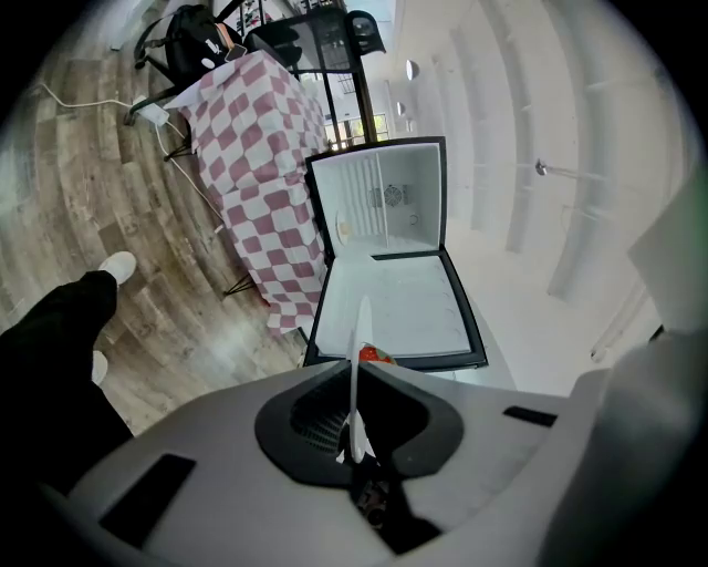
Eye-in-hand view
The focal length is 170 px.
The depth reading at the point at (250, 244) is 57 centimetres.
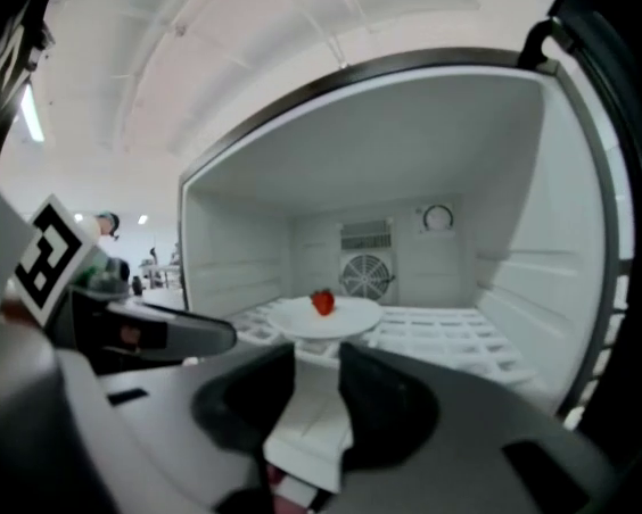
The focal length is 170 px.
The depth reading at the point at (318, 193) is 25 centimetres.
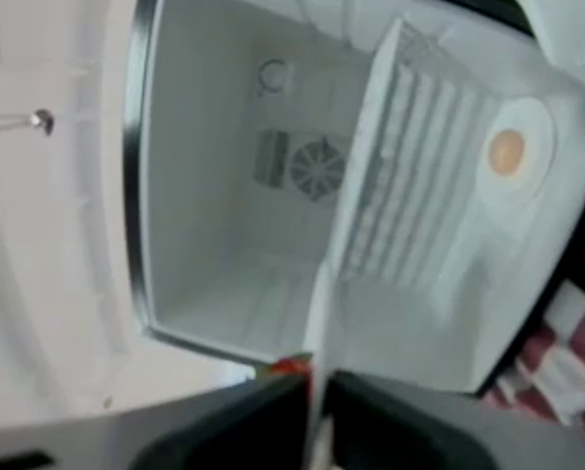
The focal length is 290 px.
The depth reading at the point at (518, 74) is 23 centimetres.
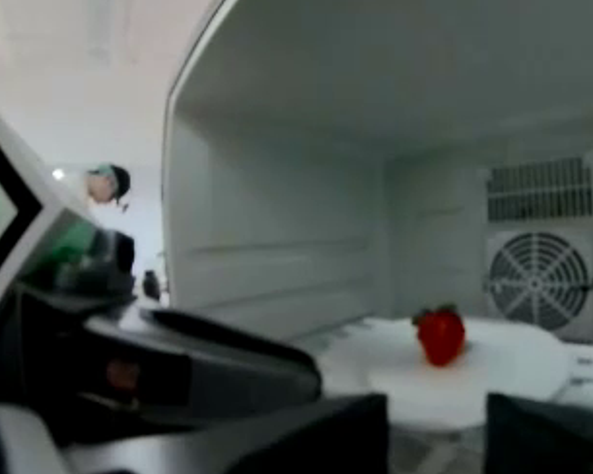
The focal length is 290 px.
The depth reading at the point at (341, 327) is 29 centimetres.
